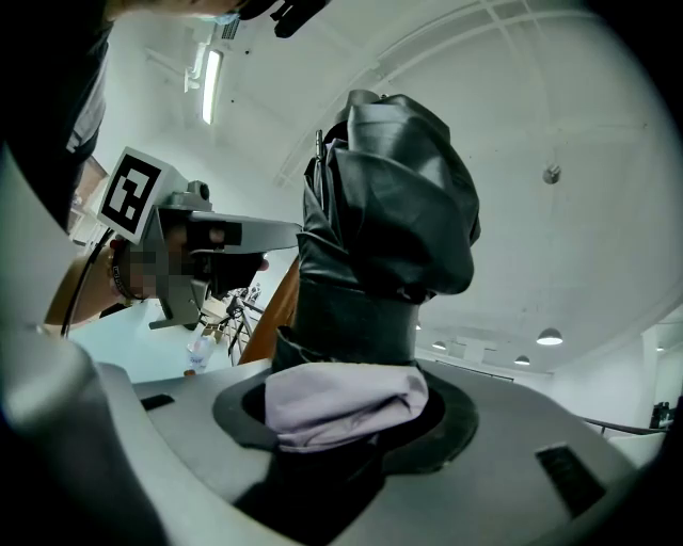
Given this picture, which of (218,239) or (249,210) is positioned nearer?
(218,239)

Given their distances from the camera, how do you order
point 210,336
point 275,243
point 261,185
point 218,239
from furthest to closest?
point 261,185 > point 210,336 > point 275,243 > point 218,239

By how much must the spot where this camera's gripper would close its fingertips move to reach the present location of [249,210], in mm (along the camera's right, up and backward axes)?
(-2068, 1461, -3056)

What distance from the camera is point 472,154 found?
4.335ft

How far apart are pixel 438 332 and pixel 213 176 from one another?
27.940 feet

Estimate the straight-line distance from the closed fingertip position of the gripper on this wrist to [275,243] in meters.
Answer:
0.111

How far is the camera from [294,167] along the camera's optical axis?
2552mm

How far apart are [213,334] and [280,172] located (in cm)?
303.1

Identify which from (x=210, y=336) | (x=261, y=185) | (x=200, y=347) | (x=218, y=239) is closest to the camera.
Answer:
(x=218, y=239)

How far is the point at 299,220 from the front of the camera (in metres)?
3.566

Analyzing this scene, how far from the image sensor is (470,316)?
423.8 cm

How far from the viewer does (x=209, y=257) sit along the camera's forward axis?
136mm

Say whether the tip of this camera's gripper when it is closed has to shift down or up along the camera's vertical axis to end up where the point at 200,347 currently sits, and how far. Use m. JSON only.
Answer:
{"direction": "down", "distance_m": 0.343}

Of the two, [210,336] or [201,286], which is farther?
[210,336]

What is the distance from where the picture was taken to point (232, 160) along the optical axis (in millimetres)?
2643

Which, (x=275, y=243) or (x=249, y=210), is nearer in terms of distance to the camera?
(x=275, y=243)

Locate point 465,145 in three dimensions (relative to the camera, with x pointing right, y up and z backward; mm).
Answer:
(1424, 1481, -1285)

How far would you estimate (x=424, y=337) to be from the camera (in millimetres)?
5555

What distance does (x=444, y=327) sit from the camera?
551.3 centimetres

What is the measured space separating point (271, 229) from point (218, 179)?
13.724ft

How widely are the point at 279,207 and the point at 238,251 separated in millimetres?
3778

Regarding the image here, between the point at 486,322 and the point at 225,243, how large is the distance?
6.336 m

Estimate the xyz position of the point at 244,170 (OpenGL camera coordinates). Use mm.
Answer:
(-2111, 2249, -2822)

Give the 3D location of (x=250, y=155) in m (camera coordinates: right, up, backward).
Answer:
(-1.870, 2.412, -2.569)

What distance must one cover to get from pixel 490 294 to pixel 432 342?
11.208ft

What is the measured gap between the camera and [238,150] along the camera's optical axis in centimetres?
252.9
